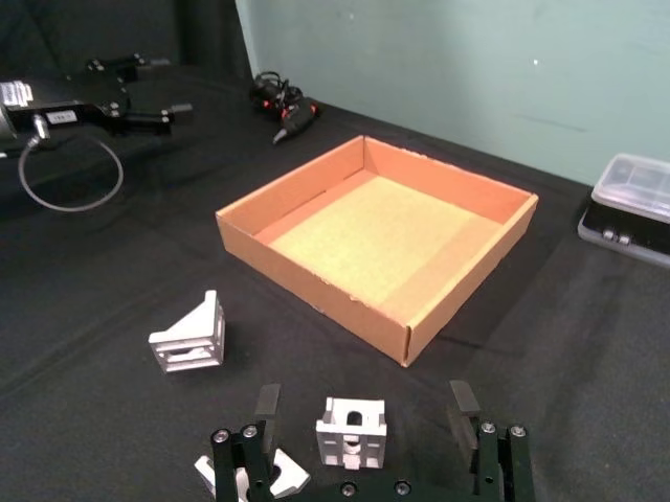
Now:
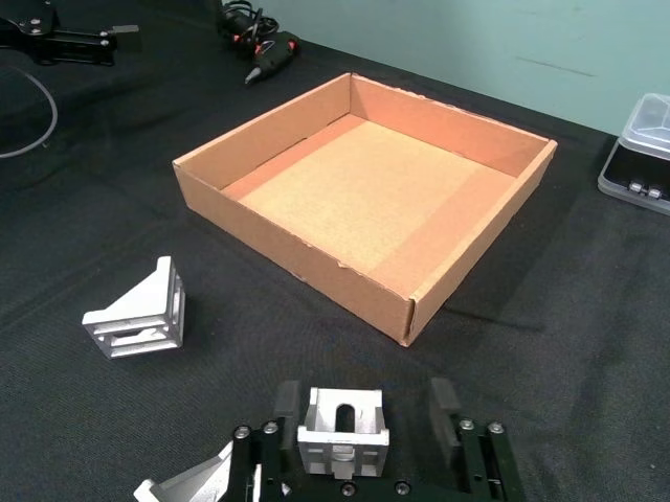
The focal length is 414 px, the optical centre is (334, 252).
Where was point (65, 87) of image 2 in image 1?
[121, 147]
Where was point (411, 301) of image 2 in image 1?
[408, 328]
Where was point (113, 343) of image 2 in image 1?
[169, 359]
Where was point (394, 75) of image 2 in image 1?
[403, 135]
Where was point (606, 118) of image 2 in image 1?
[601, 168]
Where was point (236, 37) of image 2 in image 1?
[266, 103]
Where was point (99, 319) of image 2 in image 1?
[161, 339]
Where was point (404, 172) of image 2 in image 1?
[409, 220]
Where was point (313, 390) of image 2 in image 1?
[329, 399]
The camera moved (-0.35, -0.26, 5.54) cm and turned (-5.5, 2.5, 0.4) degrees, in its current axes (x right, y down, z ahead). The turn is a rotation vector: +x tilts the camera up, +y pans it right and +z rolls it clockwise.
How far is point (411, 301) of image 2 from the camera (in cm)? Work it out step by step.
Same point in image 1: (408, 328)
Lens distortion: small
With the camera's turn undone = (408, 328) rotated by (5.5, -2.5, -0.4) degrees = (389, 287)
Shift in x = 389 - 411 = -22 px
Pixels from centre = 389 - 334 = 55 px
Depth = (focal length * move right - pixels from centre * move ahead) / shift = (414 * (-0.35) - 55 * 5.54) / (-22) = (-144.9 - 304.7) / (-22) = -449.6 / (-22) = 20.4 cm
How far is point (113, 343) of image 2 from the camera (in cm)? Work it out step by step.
Same point in image 1: (169, 359)
Lens distortion: small
With the camera's turn undone = (169, 359) rotated by (5.5, -2.5, -0.4) degrees = (152, 320)
Shift in x = 152 - 113 = 39 px
Pixels from centre = 152 - 334 = -182 px
Depth = (focal length * move right - pixels from centre * move ahead) / shift = (414 * (-0.35) - (-182) * 5.54) / 39 = (-144.9 - (-1008.28)) / 39 = 863.38 / 39 = 22.1 cm
